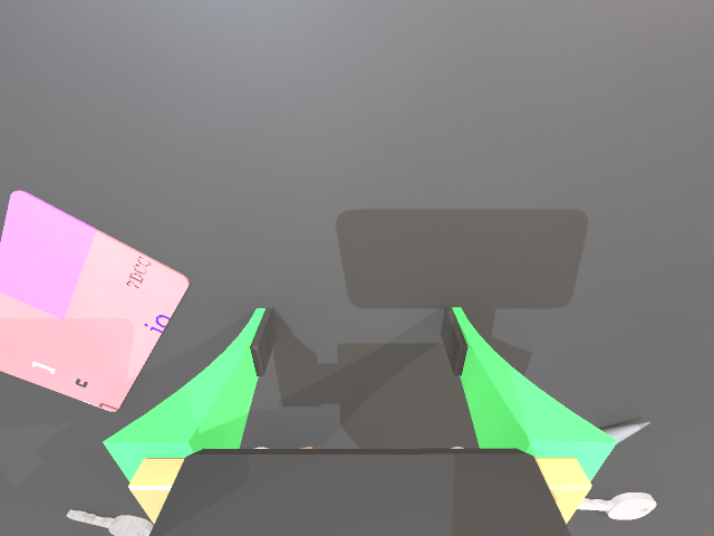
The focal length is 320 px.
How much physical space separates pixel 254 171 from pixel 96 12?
0.047m

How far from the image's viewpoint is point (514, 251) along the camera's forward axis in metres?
0.105

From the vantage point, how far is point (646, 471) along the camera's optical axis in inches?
6.67

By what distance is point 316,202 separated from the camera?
3.78 inches

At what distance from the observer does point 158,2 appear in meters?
0.073

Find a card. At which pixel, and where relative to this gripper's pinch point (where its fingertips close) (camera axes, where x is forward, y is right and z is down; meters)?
(78,304), offset (-0.005, -0.099, -0.007)

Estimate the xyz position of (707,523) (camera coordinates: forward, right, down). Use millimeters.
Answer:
(199, 219, 159)

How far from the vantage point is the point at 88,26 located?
0.245 ft

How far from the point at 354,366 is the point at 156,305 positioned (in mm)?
77

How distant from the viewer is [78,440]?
15.3 centimetres

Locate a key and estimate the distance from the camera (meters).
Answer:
[623, 506], 0.181 meters

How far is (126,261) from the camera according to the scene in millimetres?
104

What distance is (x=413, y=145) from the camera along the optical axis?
8.8 centimetres

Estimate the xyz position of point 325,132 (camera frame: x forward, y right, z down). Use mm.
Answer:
(86, -9, -37)
